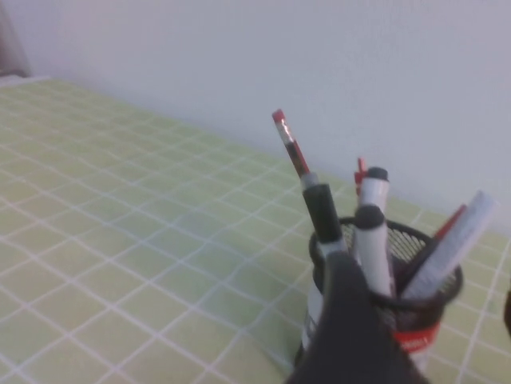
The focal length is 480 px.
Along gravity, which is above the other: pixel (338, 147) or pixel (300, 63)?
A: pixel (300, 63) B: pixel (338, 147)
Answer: A
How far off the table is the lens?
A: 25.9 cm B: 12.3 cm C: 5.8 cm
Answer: A
